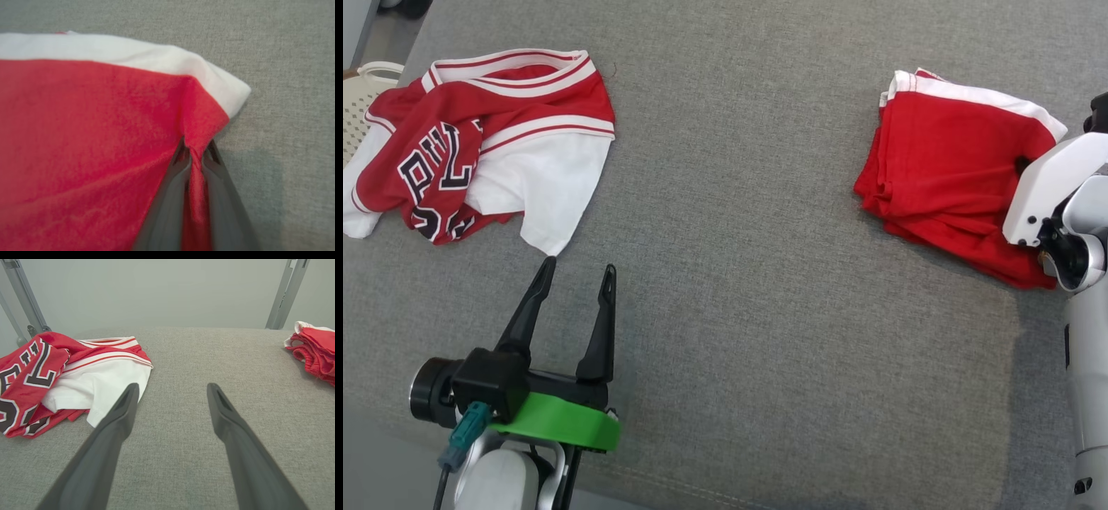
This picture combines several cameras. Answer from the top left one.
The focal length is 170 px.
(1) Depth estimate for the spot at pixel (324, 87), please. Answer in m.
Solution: 0.083 metres.
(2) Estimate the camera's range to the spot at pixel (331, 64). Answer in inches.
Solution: 3.3 inches or so.
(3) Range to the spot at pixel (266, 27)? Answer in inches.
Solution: Around 4.1 inches.
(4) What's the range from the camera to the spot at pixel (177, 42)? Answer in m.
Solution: 0.118 metres from the camera.
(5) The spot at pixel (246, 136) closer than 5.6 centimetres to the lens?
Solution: no
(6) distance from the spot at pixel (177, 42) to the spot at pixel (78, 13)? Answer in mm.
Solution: ~105 millimetres
